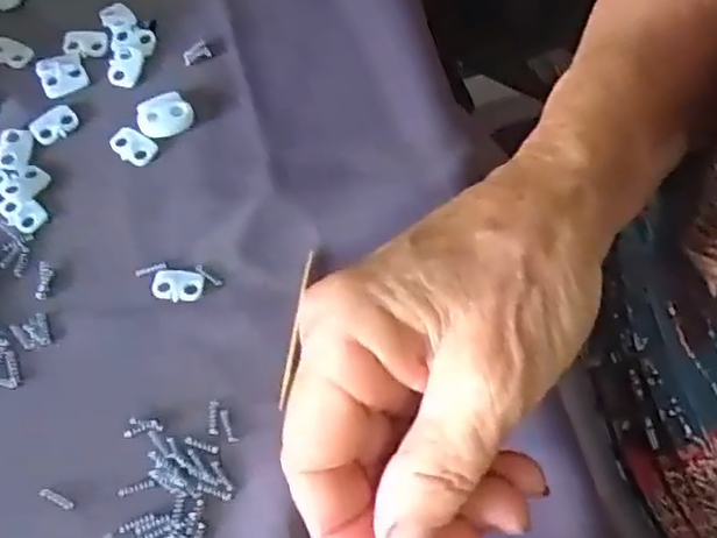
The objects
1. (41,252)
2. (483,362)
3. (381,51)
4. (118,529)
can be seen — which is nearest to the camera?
(483,362)

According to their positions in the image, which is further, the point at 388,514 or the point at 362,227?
the point at 362,227

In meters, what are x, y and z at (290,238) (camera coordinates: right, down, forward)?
(-0.027, -0.012, 0.292)

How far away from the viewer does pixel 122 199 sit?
29.7 cm

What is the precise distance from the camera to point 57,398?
0.265 metres

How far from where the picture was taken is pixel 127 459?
25.6 cm

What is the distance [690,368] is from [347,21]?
8.38 inches

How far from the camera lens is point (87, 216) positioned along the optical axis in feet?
0.960

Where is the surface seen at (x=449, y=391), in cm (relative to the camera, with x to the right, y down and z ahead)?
(2.2, 3.0, 18.3)

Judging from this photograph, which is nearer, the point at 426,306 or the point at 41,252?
the point at 426,306

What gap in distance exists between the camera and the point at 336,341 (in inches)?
7.29

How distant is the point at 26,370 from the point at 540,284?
0.187m

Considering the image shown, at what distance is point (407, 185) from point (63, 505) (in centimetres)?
17.1

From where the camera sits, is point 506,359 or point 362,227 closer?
point 506,359

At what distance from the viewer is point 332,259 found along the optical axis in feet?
0.953

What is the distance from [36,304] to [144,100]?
94 millimetres

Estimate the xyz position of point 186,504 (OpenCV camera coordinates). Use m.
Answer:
(-0.058, 0.079, 0.252)

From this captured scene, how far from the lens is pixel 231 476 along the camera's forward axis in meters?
0.256

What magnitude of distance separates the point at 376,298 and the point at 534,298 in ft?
0.128

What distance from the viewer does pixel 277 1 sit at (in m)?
0.343

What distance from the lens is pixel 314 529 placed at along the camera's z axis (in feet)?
0.636

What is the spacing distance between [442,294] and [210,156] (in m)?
0.154

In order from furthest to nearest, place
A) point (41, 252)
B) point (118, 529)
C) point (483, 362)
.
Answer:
1. point (41, 252)
2. point (118, 529)
3. point (483, 362)
